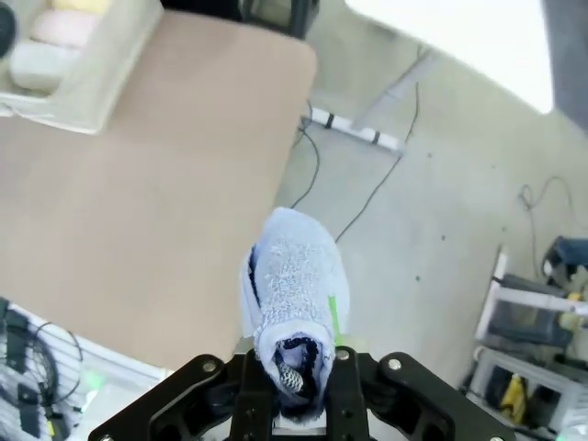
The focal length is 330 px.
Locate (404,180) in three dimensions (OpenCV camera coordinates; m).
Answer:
(0.519, -0.231, 1.516)

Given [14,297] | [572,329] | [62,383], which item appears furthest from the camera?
[572,329]

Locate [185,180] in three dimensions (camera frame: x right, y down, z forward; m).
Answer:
(-0.170, -0.076, 0.495)

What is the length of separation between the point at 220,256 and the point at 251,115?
0.751 ft

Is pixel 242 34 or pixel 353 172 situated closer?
pixel 242 34

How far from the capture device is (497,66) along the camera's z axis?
1.969 feet

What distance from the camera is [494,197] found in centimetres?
160.4

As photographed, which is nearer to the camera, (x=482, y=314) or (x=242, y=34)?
(x=242, y=34)

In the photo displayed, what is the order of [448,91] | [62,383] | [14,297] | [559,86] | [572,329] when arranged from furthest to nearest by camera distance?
[559,86]
[448,91]
[572,329]
[62,383]
[14,297]

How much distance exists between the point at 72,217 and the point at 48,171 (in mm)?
99

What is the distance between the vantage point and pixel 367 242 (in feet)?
4.852

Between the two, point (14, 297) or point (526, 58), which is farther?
point (526, 58)

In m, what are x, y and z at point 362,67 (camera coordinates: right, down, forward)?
(0.334, -0.802, 1.503)

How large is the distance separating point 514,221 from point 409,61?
1073mm

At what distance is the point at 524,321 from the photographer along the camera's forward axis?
1.567 m

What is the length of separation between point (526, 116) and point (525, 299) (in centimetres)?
118.1

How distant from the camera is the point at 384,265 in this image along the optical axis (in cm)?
148.8

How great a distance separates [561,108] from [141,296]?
2.717m

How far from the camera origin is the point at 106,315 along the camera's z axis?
0.472 metres

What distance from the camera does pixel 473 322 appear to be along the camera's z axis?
1561 millimetres

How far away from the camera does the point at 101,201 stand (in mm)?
475

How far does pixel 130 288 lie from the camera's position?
479 millimetres

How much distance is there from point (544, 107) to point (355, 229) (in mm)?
965
